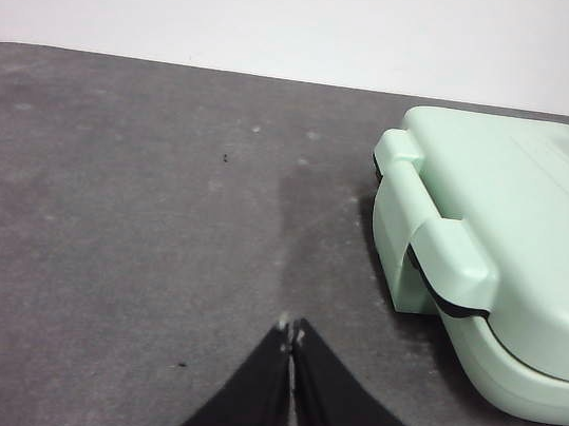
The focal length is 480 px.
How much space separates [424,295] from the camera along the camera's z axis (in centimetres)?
28.8

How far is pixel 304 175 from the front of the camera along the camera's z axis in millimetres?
456

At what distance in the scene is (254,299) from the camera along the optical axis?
11.89 inches

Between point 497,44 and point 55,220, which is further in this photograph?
point 497,44

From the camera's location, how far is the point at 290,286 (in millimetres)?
318

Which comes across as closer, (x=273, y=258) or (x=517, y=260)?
(x=517, y=260)

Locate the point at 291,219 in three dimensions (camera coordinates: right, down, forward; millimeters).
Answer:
(6, 6, 386)

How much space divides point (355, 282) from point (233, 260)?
85mm

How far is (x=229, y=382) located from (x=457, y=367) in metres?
0.23

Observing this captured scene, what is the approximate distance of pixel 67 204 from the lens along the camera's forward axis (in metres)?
0.36

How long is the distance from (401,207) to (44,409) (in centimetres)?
21.9

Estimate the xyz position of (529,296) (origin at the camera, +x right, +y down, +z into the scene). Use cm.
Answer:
(10.9, 3.7, 21.2)

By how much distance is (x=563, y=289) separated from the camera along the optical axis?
0.698 ft

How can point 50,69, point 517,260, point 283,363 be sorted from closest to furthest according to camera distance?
point 283,363, point 517,260, point 50,69

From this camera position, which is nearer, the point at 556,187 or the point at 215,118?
the point at 556,187

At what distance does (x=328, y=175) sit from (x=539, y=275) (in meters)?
0.26

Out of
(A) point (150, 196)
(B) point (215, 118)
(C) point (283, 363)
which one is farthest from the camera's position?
(B) point (215, 118)

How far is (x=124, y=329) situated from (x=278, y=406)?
0.20 meters

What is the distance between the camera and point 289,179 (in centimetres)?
44.3

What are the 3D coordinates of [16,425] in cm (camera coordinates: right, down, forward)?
(-11.9, 9.5, 21.4)

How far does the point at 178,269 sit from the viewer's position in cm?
31.7

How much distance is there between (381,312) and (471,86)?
0.53 m

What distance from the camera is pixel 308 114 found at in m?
0.60
